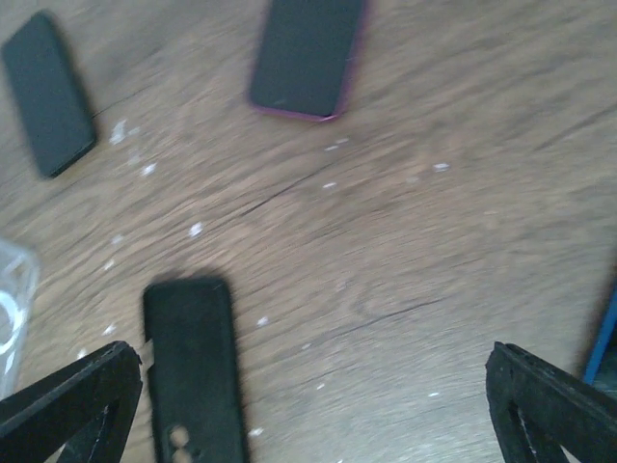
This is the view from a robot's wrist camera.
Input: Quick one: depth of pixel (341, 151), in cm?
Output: Roughly 24.7 cm from the viewpoint.
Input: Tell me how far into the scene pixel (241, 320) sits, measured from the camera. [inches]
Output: 10.6 in.
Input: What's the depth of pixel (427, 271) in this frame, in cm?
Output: About 22.8 cm.
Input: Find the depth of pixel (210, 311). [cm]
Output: Looks like 27.0 cm.
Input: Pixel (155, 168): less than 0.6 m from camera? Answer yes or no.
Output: yes
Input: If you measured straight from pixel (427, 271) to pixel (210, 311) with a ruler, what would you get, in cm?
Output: 15.2 cm or so.
